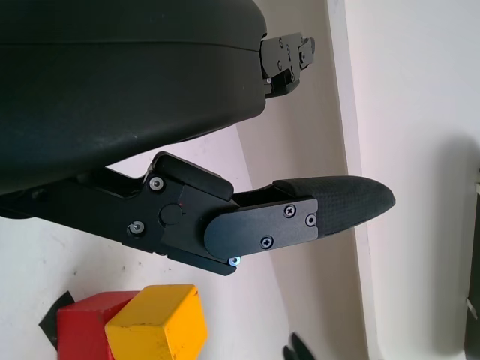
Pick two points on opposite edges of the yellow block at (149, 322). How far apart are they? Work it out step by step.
Physical size ≈ 6.7 cm
Endpoints: (108, 322), (205, 322)
Size in the image = 205 − 108 = 97 px
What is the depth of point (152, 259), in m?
0.318
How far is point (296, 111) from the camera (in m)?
0.642
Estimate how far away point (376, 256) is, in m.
0.775
